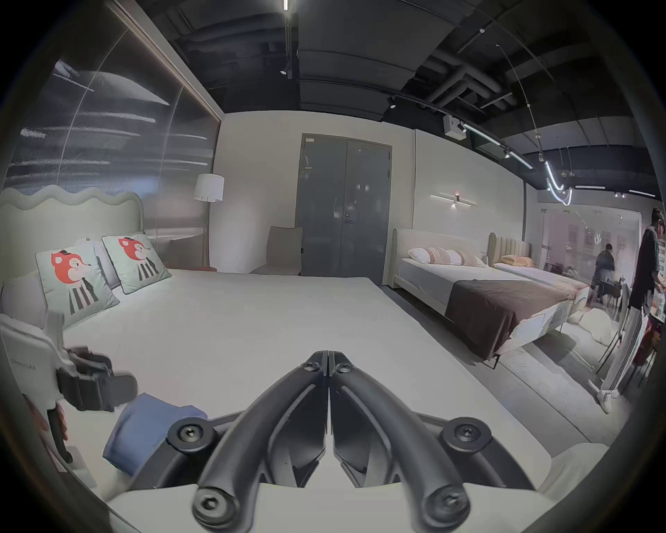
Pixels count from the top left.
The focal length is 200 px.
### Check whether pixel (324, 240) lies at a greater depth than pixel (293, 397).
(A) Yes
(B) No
(A) Yes

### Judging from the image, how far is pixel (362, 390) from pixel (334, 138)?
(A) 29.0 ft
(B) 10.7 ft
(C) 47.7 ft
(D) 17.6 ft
(B) 10.7 ft

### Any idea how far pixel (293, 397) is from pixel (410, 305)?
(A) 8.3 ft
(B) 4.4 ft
(A) 8.3 ft

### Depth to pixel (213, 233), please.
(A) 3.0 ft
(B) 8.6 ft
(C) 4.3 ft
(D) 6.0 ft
(B) 8.6 ft

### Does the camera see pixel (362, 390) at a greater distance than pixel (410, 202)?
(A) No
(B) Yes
(A) No

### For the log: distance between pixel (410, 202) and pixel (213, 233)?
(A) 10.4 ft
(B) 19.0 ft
(A) 10.4 ft

